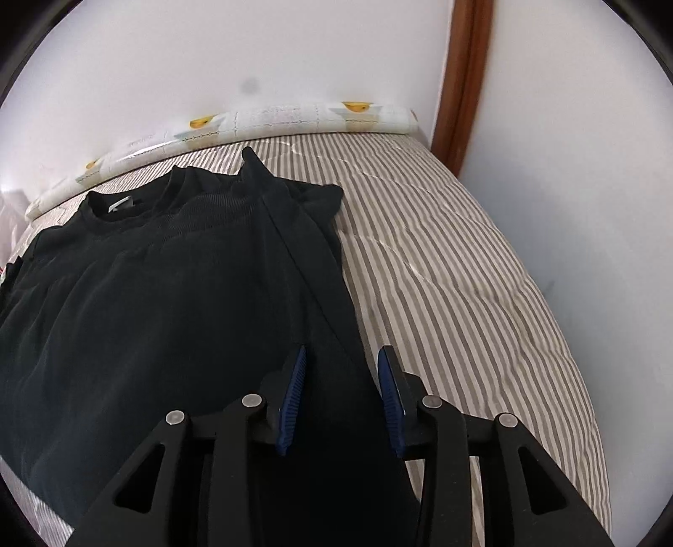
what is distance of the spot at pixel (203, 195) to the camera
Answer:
approximately 21.5 cm
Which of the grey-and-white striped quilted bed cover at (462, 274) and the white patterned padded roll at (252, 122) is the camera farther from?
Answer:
the white patterned padded roll
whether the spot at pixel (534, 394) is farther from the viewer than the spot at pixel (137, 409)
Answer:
yes
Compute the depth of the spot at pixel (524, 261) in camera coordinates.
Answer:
approximately 33.3 cm
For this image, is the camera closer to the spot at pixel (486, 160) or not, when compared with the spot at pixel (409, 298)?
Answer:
no
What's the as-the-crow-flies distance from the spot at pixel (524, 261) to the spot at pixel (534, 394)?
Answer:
approximately 28.0 cm
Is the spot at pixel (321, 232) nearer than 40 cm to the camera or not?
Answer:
yes
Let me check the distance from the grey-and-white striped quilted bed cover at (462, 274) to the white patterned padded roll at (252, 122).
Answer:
approximately 36.8 cm
